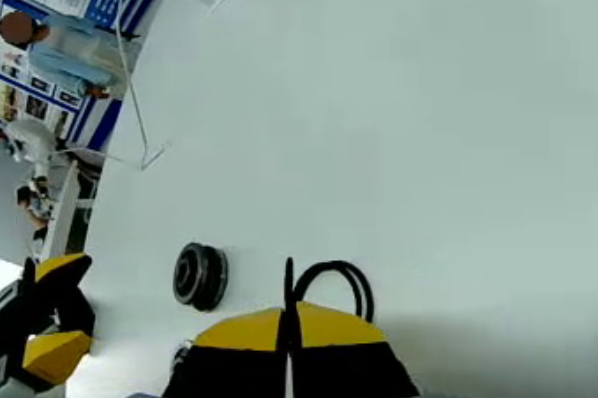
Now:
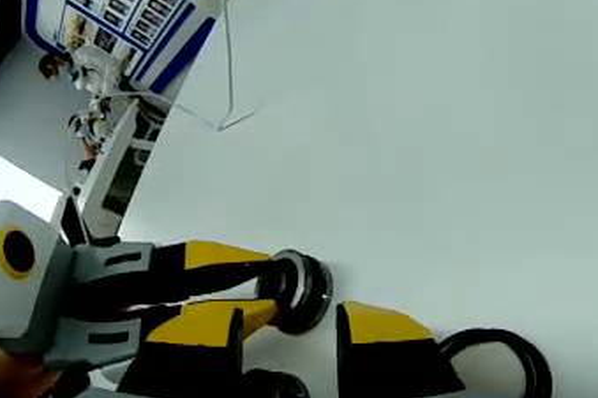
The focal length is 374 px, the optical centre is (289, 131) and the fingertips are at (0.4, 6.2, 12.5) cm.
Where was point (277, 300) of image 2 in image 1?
[184, 287]
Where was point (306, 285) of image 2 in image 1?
[201, 270]
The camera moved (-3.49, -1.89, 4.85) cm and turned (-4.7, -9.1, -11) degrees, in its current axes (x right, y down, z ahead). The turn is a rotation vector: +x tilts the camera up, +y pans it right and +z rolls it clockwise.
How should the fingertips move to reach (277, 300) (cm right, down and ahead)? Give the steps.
Same point in image 1: (184, 287)
Lens distortion: large, but it mostly cancels out here
With the camera's turn undone = (184, 287) rotated by (4.7, 9.1, 11) degrees = (225, 232)
Parallax in y = 232 - 300 = -68 px
Pixels from centre = 232 - 131 = 101 px
Depth = (focal length × move down - pixels from centre × move ahead) / parallax = (374 × (-1.89) - 101 × 4.85) / (-68) = (-706.86 - 489.85) / (-68) = -1196.71 / (-68) = 17.6 cm
Right of the camera ≈ -0.6 cm
Down from the camera ≈ 8.6 cm
From the fingertips = (right, down, depth) - fingertips = (-0.6, 8.6, 17.6) - (0.4, 6.2, 12.5) = (-1.0, 2.4, 5.1) cm
Would the fingertips close on that exact spot? no
